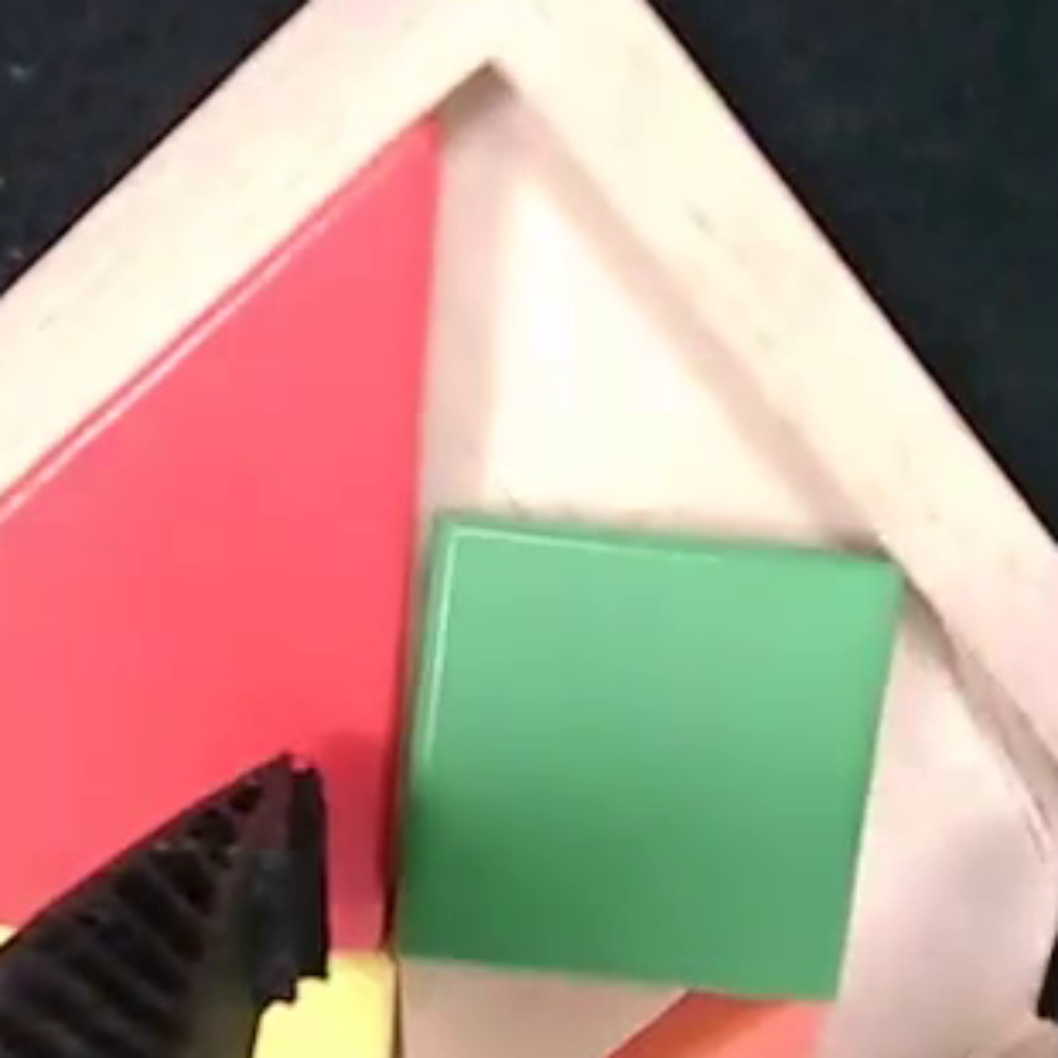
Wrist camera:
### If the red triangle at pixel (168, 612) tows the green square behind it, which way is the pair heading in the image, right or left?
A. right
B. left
B

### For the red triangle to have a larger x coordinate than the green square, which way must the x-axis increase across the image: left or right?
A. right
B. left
B

